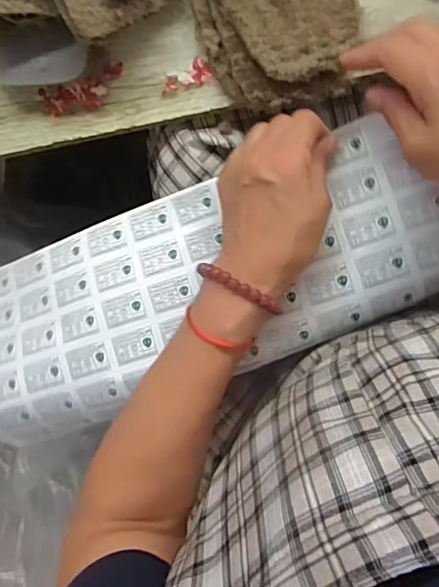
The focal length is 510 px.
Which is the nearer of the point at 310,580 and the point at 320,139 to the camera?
the point at 310,580

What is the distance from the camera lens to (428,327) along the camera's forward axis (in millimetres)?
284

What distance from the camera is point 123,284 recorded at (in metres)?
0.409

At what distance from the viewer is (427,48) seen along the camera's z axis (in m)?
0.263

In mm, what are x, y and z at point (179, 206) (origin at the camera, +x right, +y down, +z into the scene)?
(-31, -70, 399)

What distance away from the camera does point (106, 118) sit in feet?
1.346

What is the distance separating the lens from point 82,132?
1.362 feet

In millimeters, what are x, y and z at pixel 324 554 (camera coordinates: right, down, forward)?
(38, 94, 191)

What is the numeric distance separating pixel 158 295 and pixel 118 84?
175mm

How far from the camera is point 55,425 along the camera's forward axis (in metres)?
0.447

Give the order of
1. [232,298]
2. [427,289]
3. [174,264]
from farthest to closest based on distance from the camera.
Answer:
[174,264], [427,289], [232,298]

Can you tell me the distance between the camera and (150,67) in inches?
15.86

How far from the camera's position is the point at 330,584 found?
17.9 cm

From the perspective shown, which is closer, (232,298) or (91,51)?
(232,298)

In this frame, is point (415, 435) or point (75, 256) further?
point (75, 256)

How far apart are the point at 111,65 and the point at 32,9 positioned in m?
0.069

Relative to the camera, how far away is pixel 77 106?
1.358 ft

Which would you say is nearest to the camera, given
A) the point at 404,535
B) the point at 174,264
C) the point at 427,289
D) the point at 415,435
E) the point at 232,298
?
the point at 404,535

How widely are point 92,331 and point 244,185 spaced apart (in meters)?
0.176

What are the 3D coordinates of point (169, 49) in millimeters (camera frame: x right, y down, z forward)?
(-40, -197, 400)

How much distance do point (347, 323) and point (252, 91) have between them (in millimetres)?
189

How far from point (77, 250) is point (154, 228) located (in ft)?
0.230

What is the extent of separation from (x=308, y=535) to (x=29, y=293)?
0.323 meters
